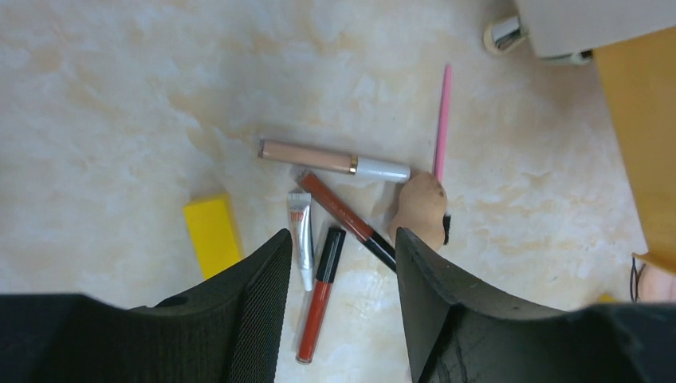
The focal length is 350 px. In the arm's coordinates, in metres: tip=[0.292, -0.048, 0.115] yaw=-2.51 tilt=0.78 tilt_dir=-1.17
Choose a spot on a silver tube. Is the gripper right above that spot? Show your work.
Silver tube: at (300, 231)
Going straight down, the gripper lands at: (315, 204)
Error right in the picture ≈ -0.010 m
Error up in the picture ≈ -0.019 m
Picture right, in the arm's axes = (cos(yaw), sin(yaw)) = (cos(-2.51), sin(-2.51)) = (-0.807, -0.590)
Picture up, in the arm's axes = (-sin(yaw), cos(yaw)) = (0.590, -0.807)
Move = error right * picture right + error up * picture up = -0.010 * (-0.807, -0.590) + (-0.019) * (0.590, -0.807) = (-0.003, 0.021) m
Goal = tip + move = (0.292, -0.048) + (-0.003, 0.021) = (0.289, -0.027) m
Distance to move = sqrt((-0.003)^2 + 0.021^2) = 0.021 m
Lined up (within 0.02 m)? 0.021 >= 0.02, so no
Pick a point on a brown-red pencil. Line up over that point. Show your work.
Brown-red pencil: at (347, 219)
Going straight down, the gripper lands at: (315, 204)
Error right in the picture ≈ 0.022 m
Error up in the picture ≈ -0.011 m
Picture right, in the arm's axes = (cos(yaw), sin(yaw)) = (cos(-2.51), sin(-2.51)) = (-0.807, -0.590)
Picture up, in the arm's axes = (-sin(yaw), cos(yaw)) = (0.590, -0.807)
Move = error right * picture right + error up * picture up = 0.022 * (-0.807, -0.590) + (-0.011) * (0.590, -0.807) = (-0.024, -0.004) m
Goal = tip + move = (0.292, -0.048) + (-0.024, -0.004) = (0.268, -0.052) m
Distance to move = sqrt((-0.024)^2 + (-0.004)^2) = 0.024 m
Lined up already (within 0.02 m)? 0.024 >= 0.02, so no
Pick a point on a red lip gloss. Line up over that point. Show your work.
Red lip gloss: at (319, 307)
Going straight down, the gripper lands at: (315, 204)
Error right in the picture ≈ 0.003 m
Error up in the picture ≈ -0.076 m
Picture right, in the arm's axes = (cos(yaw), sin(yaw)) = (cos(-2.51), sin(-2.51)) = (-0.807, -0.590)
Picture up, in the arm's axes = (-sin(yaw), cos(yaw)) = (0.590, -0.807)
Move = error right * picture right + error up * picture up = 0.003 * (-0.807, -0.590) + (-0.076) * (0.590, -0.807) = (-0.047, 0.060) m
Goal = tip + move = (0.292, -0.048) + (-0.047, 0.060) = (0.245, 0.012) m
Distance to move = sqrt((-0.047)^2 + 0.060^2) = 0.076 m
Lined up already (within 0.02 m)? 0.076 >= 0.02, so no
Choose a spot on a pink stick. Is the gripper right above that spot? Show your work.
Pink stick: at (442, 120)
Going straight down, the gripper lands at: (315, 204)
Error right in the picture ≈ 0.094 m
Error up in the picture ≈ 0.059 m
Picture right, in the arm's axes = (cos(yaw), sin(yaw)) = (cos(-2.51), sin(-2.51)) = (-0.807, -0.590)
Picture up, in the arm's axes = (-sin(yaw), cos(yaw)) = (0.590, -0.807)
Move = error right * picture right + error up * picture up = 0.094 * (-0.807, -0.590) + 0.059 * (0.590, -0.807) = (-0.041, -0.103) m
Goal = tip + move = (0.292, -0.048) + (-0.041, -0.103) = (0.251, -0.151) m
Distance to move = sqrt((-0.041)^2 + (-0.103)^2) = 0.111 m
Lined up (within 0.02 m)? 0.111 >= 0.02, so no
